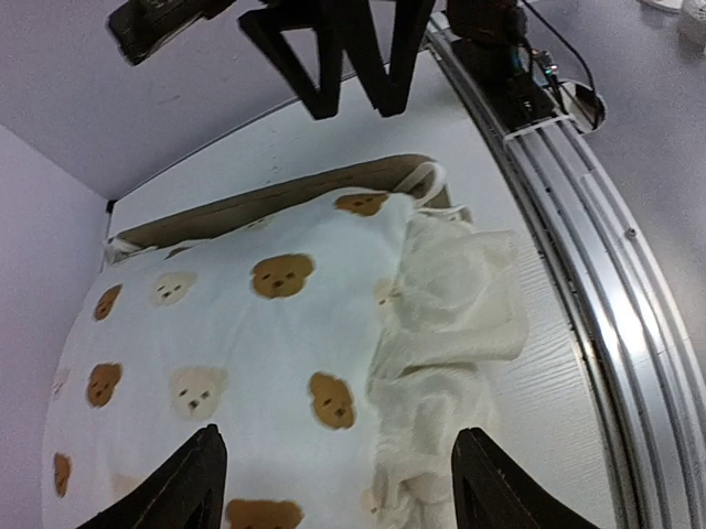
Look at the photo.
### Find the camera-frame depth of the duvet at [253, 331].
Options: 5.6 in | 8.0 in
8.0 in

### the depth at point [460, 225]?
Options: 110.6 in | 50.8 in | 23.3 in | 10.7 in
10.7 in

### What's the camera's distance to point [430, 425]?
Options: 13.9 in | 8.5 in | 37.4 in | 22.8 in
8.5 in

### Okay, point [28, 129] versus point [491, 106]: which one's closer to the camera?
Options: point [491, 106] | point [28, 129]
point [491, 106]

